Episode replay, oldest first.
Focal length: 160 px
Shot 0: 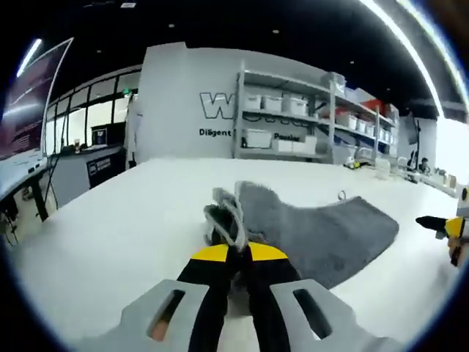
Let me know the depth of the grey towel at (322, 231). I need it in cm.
about 20 centimeters
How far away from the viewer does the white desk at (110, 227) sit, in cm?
about 20 centimeters
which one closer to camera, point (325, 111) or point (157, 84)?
point (157, 84)
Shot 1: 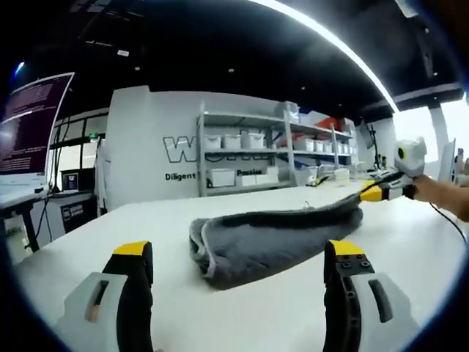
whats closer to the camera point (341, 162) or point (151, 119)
point (151, 119)
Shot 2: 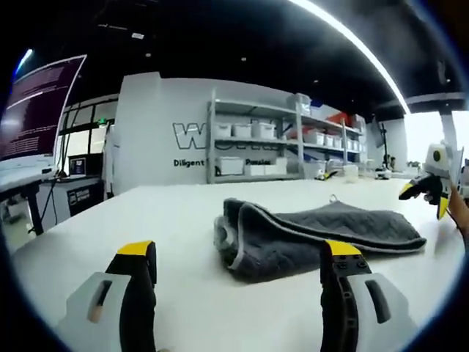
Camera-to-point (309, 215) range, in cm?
about 21 centimeters
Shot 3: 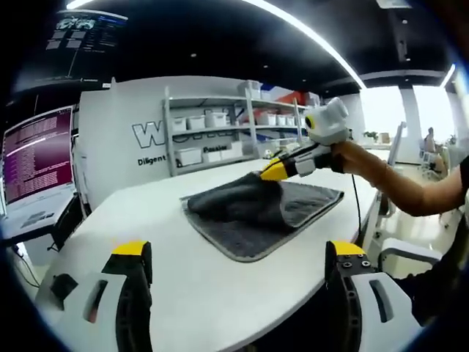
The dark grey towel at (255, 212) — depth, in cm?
about 30 centimeters
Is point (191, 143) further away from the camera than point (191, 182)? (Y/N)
Y
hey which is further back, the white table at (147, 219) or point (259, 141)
point (259, 141)
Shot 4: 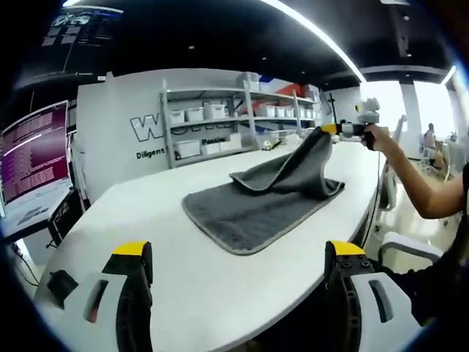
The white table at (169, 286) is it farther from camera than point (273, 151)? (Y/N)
N
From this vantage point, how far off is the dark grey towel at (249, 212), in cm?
about 30 centimeters
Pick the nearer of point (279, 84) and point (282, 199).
point (282, 199)
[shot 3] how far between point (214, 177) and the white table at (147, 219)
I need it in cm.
about 57 centimeters
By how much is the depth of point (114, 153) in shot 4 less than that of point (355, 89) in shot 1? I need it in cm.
48 centimeters
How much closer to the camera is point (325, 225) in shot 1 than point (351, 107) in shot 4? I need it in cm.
424 centimeters
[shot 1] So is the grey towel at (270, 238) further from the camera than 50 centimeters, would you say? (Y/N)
N
